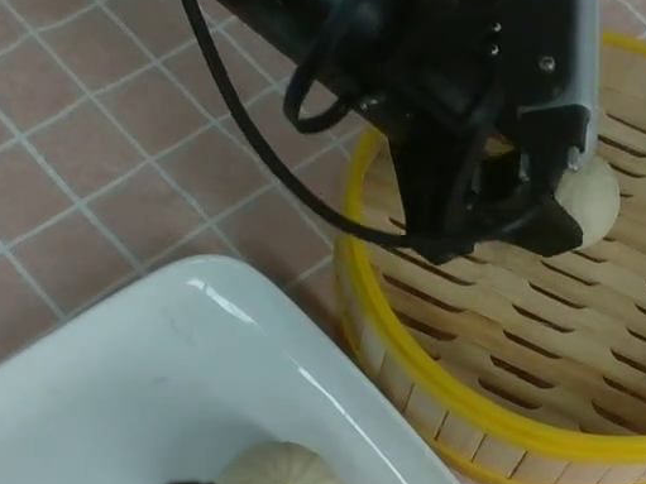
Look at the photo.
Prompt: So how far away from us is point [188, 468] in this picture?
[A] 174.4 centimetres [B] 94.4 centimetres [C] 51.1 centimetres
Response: C

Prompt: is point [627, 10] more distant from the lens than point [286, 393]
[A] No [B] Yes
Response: B

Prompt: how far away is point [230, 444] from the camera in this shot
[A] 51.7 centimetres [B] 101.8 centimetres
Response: A

